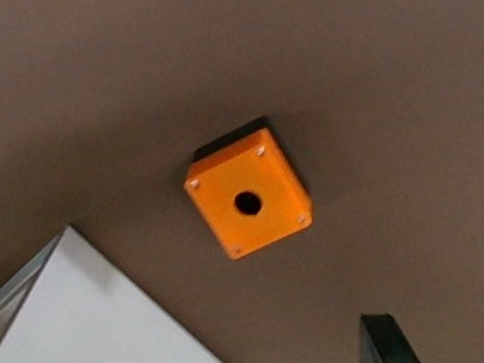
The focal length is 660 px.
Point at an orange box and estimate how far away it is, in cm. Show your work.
Position in the image: (242, 183)
Edges: (203, 216), (290, 167)
Span in pixels = sqrt((290 - 203)^2 + (216 - 167)^2) = 100 px
True span ≈ 7.9 cm
Depth = focal length * true span / span in pixels = 660 * 7.9 / 100 = 52.1 cm
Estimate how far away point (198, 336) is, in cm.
63.6
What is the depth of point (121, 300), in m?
0.585
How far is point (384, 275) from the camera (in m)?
0.591
